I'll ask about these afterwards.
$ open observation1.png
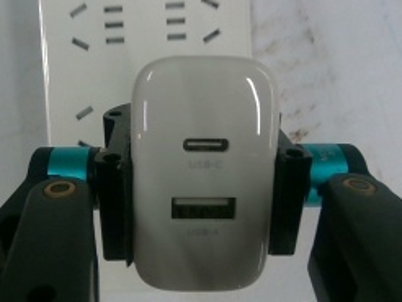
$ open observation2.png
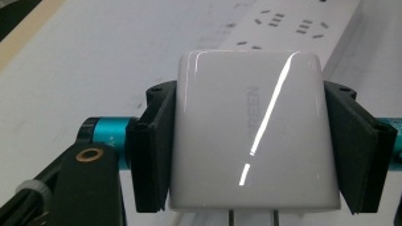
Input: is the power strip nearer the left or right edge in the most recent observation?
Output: right
